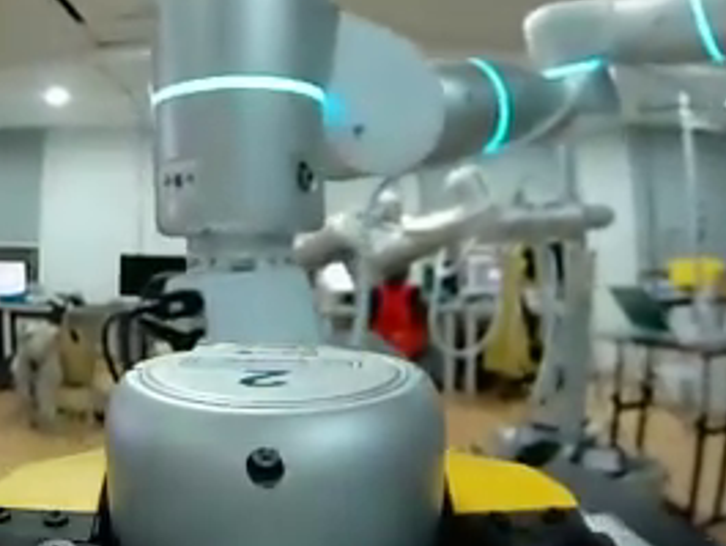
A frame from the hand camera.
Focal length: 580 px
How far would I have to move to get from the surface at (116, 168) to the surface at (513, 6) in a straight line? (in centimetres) 345.7 cm
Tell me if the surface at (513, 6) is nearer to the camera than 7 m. Yes
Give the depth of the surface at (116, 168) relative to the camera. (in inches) 181.8 in
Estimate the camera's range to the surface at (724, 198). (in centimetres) 433.1 cm
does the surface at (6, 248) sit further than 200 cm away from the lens Yes
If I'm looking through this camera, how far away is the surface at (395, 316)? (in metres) 4.304 m
